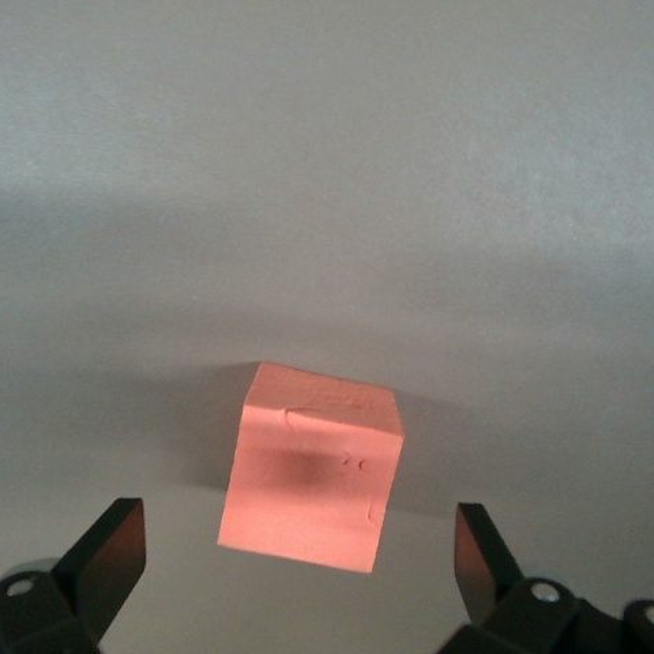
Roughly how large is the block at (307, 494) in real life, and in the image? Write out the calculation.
True span: about 7.7 cm
Edge pixels: (294, 559), (333, 378)
Span in the image = sqrt((333 - 294)^2 + (559 - 378)^2) = 185 px
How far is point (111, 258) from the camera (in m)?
0.233
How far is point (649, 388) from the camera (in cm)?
24.9
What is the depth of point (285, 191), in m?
0.227
